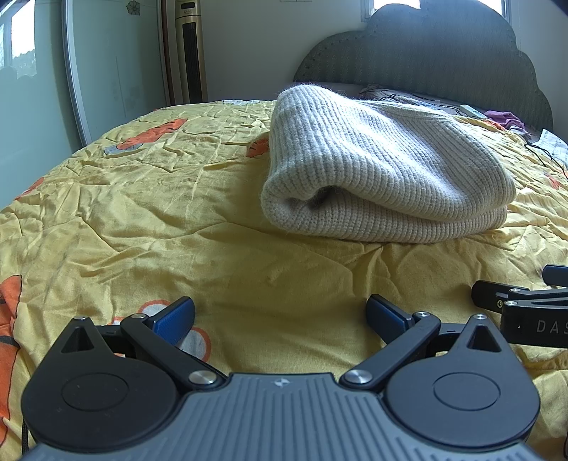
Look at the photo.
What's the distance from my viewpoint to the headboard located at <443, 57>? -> 108.1 cm.
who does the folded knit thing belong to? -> Can't tell who owns it from a photo.
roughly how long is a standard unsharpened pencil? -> about 19 cm
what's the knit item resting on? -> a bed with a wrinkled yellow sheet
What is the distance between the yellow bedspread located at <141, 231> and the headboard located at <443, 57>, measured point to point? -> 174.9 cm.
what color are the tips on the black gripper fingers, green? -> no, they're blue
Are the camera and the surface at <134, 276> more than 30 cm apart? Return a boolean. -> False
